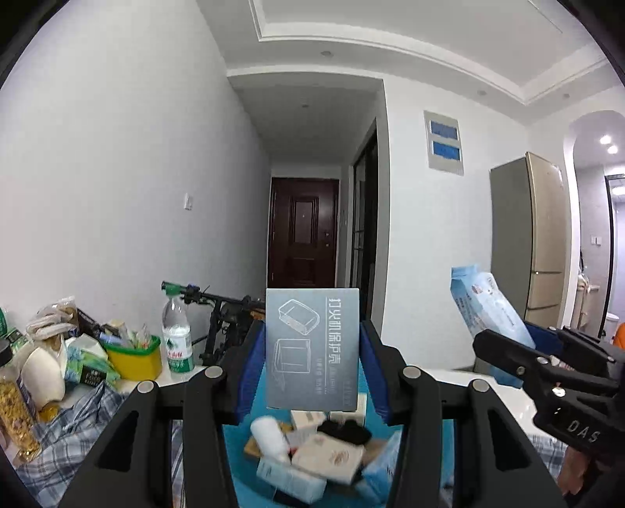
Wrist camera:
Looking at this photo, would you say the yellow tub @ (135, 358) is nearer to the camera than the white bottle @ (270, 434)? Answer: no
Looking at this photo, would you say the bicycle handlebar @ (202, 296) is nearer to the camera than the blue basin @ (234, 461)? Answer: no
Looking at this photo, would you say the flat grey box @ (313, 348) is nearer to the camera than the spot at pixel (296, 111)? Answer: yes
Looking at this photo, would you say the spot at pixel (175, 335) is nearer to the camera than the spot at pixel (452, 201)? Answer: yes
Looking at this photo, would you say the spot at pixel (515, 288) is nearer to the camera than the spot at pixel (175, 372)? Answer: no
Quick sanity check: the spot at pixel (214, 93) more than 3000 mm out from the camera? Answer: no
